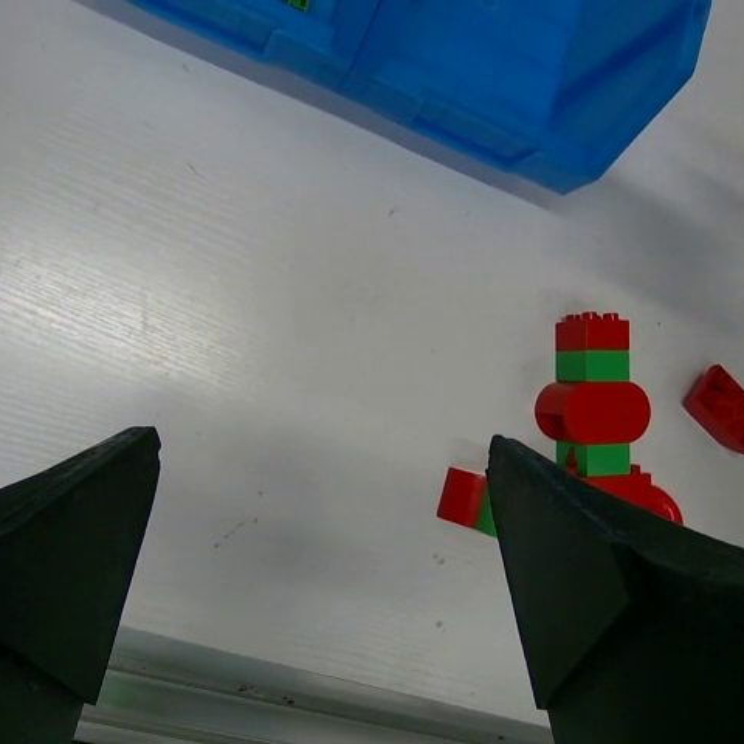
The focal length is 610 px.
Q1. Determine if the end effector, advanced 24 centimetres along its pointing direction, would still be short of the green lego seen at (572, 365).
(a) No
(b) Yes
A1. (a) No

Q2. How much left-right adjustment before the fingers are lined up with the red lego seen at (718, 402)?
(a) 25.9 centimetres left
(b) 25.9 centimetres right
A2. (b) 25.9 centimetres right

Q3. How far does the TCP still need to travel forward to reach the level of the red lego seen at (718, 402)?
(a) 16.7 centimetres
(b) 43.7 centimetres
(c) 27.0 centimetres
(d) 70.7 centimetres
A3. (a) 16.7 centimetres

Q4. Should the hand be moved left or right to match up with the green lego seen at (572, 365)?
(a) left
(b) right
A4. (b) right

